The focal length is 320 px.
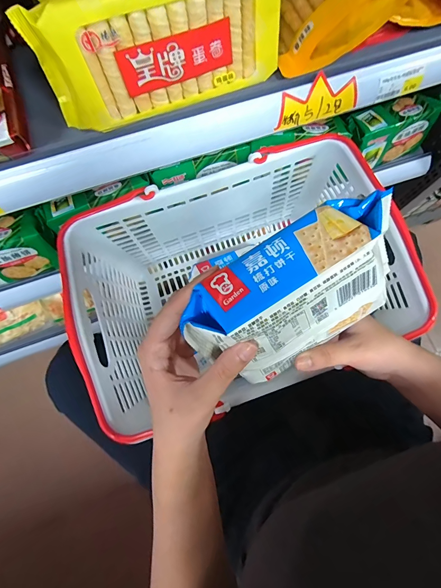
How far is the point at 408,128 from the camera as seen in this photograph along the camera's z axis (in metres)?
0.536

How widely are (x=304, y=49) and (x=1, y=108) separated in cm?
29.7

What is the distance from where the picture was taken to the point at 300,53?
1.035ft

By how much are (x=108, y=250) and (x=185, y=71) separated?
0.340 meters

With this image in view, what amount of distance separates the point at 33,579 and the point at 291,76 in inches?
68.92

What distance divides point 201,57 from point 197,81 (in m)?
0.026

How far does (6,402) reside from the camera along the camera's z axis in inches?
51.02

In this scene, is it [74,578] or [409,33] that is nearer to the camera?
[409,33]

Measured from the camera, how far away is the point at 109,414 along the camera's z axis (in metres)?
0.401

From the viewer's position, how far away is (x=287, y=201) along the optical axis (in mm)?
581

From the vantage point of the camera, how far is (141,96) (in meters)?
0.305

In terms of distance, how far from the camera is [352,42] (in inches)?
12.30

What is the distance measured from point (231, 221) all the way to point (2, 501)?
4.239 ft

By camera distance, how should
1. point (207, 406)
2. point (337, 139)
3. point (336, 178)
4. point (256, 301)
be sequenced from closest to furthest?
point (256, 301) → point (207, 406) → point (337, 139) → point (336, 178)

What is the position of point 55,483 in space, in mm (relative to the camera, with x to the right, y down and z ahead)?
(-662, 761, 1389)

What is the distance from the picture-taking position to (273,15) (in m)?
0.275

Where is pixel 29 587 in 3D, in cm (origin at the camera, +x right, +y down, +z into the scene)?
(-67.9, 104.4, 125.9)

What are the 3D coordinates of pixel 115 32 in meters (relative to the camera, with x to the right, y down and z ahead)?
(-0.085, -0.213, 0.251)

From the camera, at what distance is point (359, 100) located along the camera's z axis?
1.188 ft

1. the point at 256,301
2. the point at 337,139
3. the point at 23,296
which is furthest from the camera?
the point at 23,296

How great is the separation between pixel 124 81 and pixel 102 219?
22.3cm
